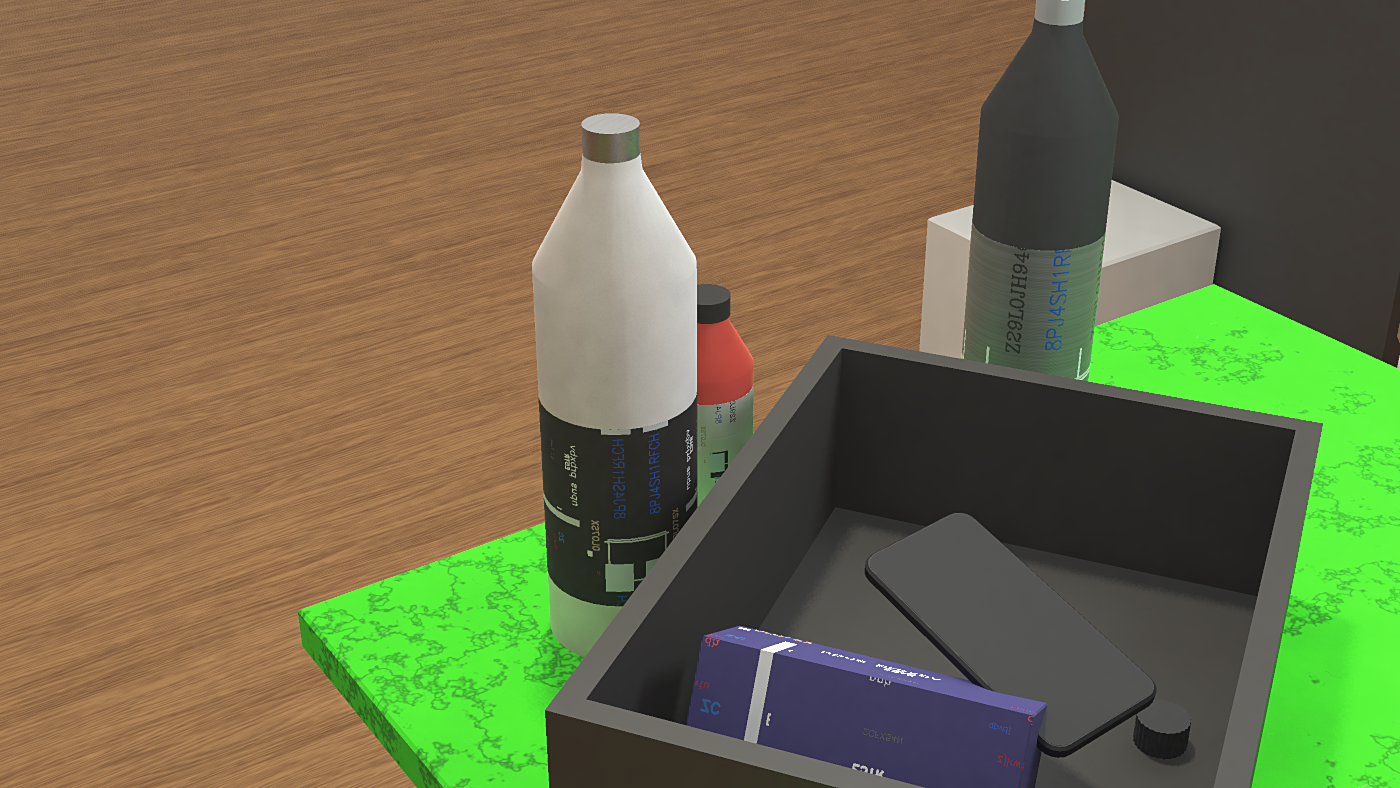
Can you tell if the cap @ (1162, 730) is more than 38 centimetres away from the camera?
[1] No
[2] Yes
[2] Yes
Range to the bottle @ (613, 383)?
[1] 25.6 centimetres
[2] 49.2 centimetres
[3] 94.4 centimetres
[3] 94.4 centimetres
How far is point (377, 505) from where the picture was taken?
[1] 233.2 centimetres
[2] 715.2 centimetres
[3] 408.4 centimetres
[4] 1252.5 centimetres
[1] 233.2 centimetres
Which has the larger depth value, the phone @ (1010, 630) or point (997, 523)?
[1] the phone @ (1010, 630)
[2] point (997, 523)
[2] point (997, 523)
